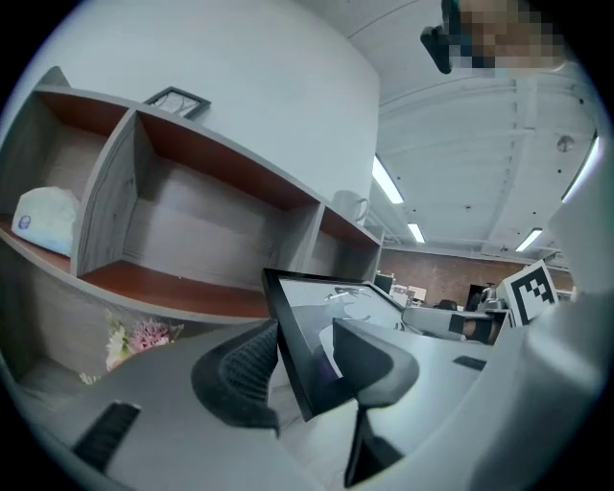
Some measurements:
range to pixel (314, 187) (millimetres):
403
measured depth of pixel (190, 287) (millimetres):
205
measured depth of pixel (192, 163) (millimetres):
196
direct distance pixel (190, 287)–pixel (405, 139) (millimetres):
2337
